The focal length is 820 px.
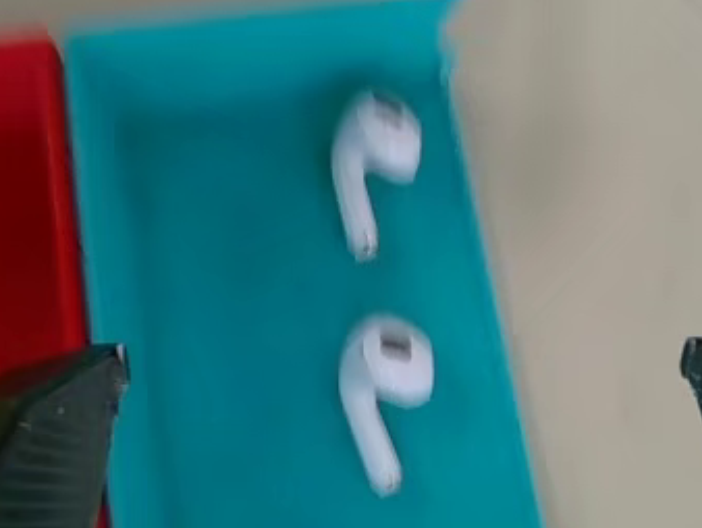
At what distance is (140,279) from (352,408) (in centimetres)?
5.6

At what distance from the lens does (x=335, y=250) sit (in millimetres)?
190

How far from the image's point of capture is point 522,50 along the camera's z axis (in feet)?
0.685

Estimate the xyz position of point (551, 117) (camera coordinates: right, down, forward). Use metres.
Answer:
(0.050, -0.036, 0.205)

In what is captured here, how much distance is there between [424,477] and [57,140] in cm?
10.2

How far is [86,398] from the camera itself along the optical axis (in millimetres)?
89

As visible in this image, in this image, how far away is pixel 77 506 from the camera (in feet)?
0.279

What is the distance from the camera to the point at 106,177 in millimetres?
175

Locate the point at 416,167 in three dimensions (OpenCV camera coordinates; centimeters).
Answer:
(1.5, -2.2, 19.0)

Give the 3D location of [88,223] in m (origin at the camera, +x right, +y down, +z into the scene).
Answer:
(-0.049, -0.008, 0.156)

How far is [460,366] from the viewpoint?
182 millimetres

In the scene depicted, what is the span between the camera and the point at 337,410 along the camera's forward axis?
17.9cm

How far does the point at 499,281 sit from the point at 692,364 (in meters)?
0.094

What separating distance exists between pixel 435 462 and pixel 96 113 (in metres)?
0.104

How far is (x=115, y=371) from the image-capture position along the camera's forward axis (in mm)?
100

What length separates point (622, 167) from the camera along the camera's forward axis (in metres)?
0.202
